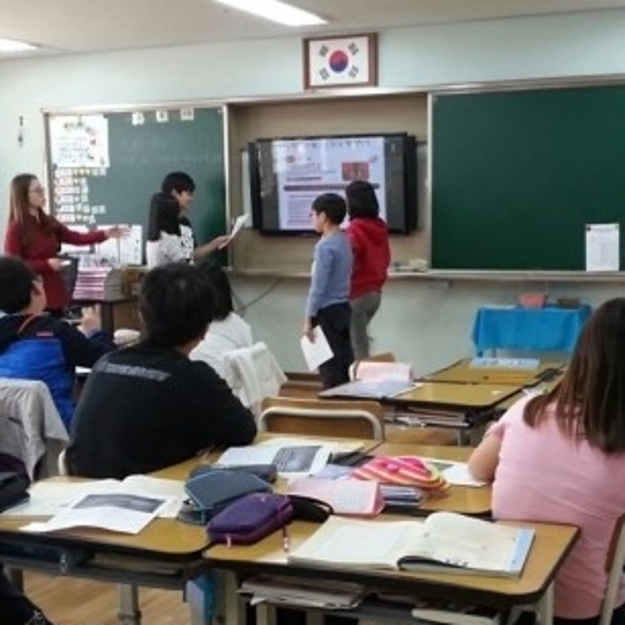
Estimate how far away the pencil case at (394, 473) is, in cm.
251.8
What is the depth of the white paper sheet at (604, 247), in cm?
666.0
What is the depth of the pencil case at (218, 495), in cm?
232.6
